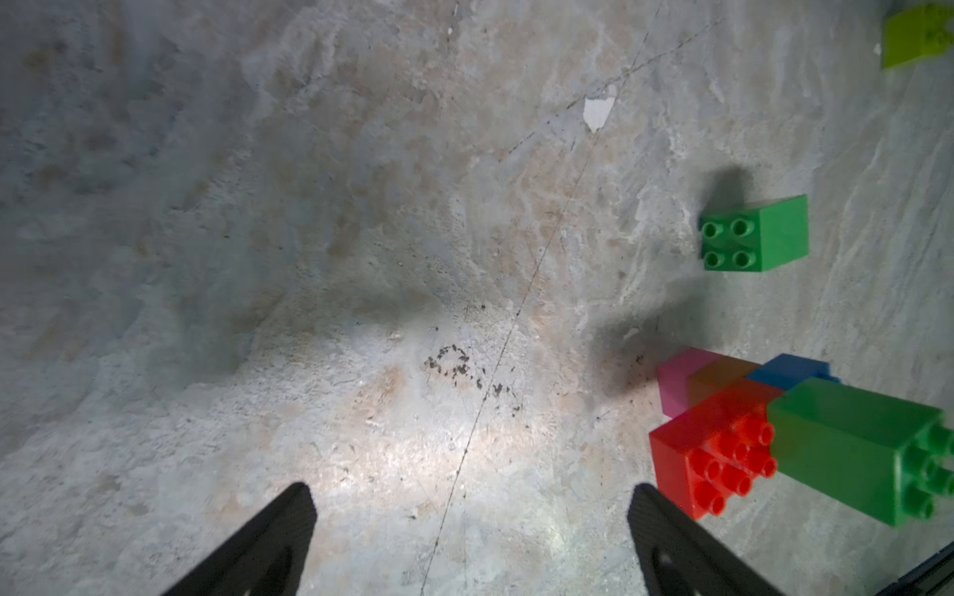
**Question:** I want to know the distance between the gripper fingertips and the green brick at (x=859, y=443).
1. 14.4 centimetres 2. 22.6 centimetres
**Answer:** 1

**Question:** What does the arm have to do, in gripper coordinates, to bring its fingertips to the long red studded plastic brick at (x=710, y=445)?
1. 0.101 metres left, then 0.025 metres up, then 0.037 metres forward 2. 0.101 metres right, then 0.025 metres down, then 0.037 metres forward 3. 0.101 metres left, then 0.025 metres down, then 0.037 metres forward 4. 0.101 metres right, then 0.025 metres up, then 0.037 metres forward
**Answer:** 2

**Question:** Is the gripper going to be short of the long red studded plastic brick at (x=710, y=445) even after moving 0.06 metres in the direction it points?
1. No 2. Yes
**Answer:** 1

